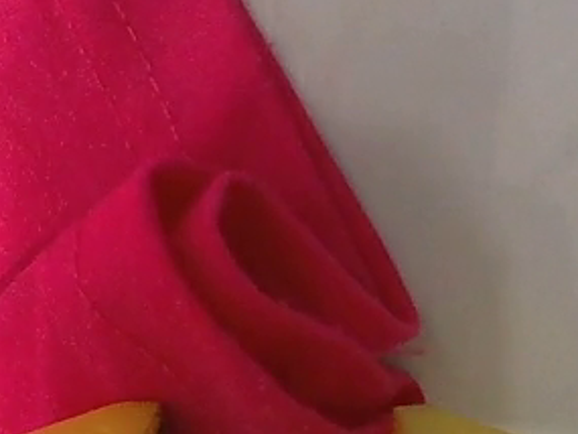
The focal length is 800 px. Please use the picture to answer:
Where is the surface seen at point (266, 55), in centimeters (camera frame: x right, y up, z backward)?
(-0.3, 1.9, -9.3)

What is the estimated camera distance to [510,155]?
0.307 ft

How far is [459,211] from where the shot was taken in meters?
0.10

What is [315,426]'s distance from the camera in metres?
0.09

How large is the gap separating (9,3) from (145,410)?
0.05 metres

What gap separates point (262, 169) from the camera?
0.10m

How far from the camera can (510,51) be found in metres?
0.09

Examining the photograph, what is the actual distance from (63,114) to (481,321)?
0.06 m

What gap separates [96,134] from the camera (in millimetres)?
96

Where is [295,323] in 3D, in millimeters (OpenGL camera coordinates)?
(1, -11, -85)

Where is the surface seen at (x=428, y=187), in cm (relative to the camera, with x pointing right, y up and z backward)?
(1.7, 0.4, -9.6)

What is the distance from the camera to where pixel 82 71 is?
3.73 inches

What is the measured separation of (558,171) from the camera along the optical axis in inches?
3.68

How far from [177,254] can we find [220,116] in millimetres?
19

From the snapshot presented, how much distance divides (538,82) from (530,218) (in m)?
0.02

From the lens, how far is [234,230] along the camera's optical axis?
0.09 m
